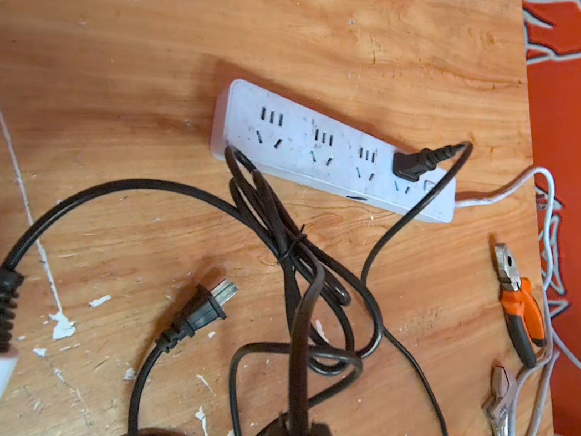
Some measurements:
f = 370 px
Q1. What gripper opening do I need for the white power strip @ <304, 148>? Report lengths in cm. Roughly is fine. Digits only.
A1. 5

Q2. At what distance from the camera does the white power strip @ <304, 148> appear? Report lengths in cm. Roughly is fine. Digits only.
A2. 25

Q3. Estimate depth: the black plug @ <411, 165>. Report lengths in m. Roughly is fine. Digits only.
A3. 0.29

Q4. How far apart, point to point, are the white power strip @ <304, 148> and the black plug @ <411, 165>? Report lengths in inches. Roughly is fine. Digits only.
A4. 4

